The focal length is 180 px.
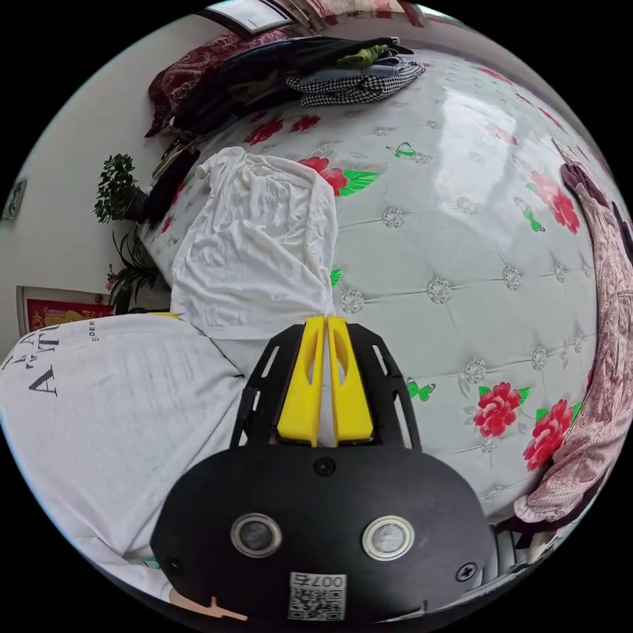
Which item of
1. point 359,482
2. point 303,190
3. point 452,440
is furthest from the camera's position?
point 303,190

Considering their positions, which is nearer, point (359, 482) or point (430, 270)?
point (359, 482)

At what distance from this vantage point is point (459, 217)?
18.6 centimetres

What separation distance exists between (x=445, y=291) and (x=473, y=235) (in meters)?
0.094

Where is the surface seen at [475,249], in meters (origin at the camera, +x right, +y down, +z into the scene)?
(0.209, -0.097, 0.179)

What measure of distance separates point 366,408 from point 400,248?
0.733 ft

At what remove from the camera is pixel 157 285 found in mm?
1117

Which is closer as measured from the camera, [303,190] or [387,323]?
[387,323]

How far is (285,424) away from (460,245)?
0.274 meters

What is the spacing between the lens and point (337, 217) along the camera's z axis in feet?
0.844

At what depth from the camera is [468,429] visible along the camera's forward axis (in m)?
0.174

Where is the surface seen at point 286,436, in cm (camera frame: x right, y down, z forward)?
(-1.1, 4.1, 5.9)

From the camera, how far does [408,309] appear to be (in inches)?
8.48

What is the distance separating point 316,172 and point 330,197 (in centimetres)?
6.8

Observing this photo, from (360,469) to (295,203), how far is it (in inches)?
13.42

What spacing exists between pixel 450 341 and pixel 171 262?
2.397 feet

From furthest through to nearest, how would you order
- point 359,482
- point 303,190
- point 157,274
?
point 157,274 > point 303,190 > point 359,482

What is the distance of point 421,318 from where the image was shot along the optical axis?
209 millimetres

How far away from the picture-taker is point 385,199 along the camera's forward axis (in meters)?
0.228

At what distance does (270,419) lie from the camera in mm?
63

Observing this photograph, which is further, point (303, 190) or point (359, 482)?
point (303, 190)

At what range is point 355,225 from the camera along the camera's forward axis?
0.245m

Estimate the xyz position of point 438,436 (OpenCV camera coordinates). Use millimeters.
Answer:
(161, 150, 189)
